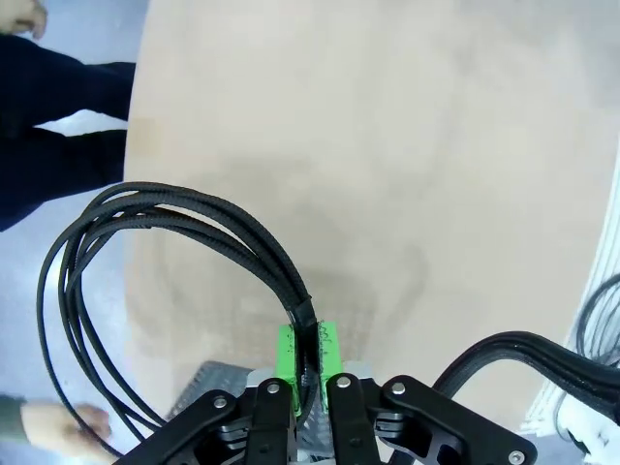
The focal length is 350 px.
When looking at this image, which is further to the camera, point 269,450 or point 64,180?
point 64,180

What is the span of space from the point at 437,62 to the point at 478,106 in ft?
0.203

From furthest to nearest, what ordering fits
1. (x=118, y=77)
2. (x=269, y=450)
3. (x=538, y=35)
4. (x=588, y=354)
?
(x=118, y=77) → (x=588, y=354) → (x=538, y=35) → (x=269, y=450)

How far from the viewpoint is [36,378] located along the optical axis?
1511 millimetres

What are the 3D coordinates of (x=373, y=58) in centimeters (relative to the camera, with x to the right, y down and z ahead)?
(6.3, -17.5, 31.1)

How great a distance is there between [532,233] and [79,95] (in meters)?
0.829

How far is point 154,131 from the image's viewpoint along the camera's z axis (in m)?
0.338

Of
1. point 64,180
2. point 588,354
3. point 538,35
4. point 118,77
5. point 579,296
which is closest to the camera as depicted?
point 538,35

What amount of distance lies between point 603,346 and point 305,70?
0.588m

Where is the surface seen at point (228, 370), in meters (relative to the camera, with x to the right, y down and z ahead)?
(-0.100, 0.163, 0.399)

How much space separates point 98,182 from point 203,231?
77.6 cm

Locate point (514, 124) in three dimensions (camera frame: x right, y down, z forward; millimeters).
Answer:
(221, -121, 320)

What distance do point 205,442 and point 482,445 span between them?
0.244 feet

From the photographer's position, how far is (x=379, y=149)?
0.336 m

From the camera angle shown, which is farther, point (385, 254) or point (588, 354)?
point (588, 354)

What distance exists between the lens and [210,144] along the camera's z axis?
1.118 ft

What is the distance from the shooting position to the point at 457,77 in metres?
0.311

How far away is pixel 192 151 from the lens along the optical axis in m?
0.343

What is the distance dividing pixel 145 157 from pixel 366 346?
330mm

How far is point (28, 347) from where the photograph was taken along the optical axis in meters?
1.452

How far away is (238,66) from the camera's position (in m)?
0.318

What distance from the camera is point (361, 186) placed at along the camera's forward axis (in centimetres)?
34.7

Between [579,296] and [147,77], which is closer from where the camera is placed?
[147,77]
